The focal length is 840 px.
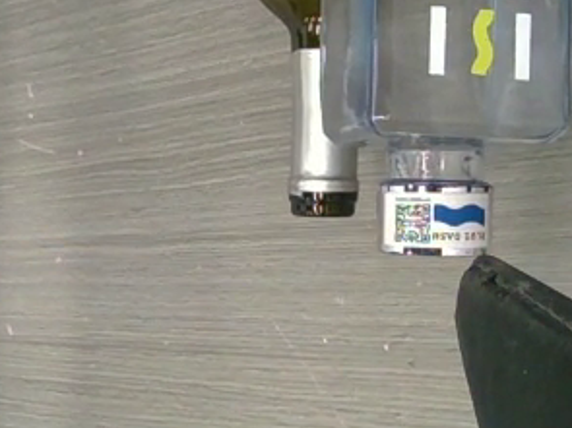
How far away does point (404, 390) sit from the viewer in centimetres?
42.0

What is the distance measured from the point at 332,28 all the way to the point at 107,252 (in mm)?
306

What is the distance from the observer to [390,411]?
424 millimetres

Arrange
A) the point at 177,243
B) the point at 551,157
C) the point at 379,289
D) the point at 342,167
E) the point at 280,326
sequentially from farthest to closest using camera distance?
the point at 177,243 → the point at 280,326 → the point at 379,289 → the point at 551,157 → the point at 342,167

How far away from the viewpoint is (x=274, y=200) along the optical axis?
46.1cm

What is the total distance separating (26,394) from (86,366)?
0.06m

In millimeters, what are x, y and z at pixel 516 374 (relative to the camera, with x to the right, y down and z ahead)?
(33, 23, 124)

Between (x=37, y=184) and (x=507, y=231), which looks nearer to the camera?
(x=507, y=231)

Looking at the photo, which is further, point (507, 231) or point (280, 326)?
point (280, 326)

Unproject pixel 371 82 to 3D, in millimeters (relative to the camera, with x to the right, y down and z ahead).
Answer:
(23, -37, 232)

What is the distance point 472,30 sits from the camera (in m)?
0.23

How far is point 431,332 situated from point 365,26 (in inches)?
8.46

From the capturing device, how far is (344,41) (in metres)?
0.25

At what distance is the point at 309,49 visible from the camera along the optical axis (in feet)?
1.12

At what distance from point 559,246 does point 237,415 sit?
0.20m

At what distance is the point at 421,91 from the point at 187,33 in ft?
0.96

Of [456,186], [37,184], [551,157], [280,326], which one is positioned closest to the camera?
[456,186]

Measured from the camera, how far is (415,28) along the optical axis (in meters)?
0.23

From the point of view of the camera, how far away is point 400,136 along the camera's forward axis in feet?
0.76

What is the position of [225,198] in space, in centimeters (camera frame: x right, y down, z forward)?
(-3.5, -0.9, 47.8)

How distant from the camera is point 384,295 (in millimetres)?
426

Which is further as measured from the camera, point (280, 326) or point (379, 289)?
point (280, 326)

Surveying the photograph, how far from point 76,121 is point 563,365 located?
475 mm
